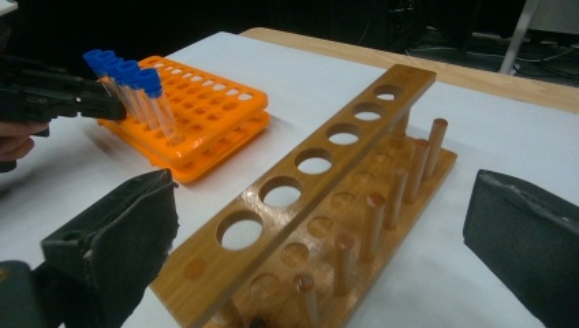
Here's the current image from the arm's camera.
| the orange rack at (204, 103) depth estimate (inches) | 12.5 |
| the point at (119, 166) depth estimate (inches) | 13.1 |
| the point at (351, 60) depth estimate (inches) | 19.8 |
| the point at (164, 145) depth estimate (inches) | 10.5 |
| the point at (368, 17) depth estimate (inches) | 56.7 |
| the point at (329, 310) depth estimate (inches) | 7.0 |
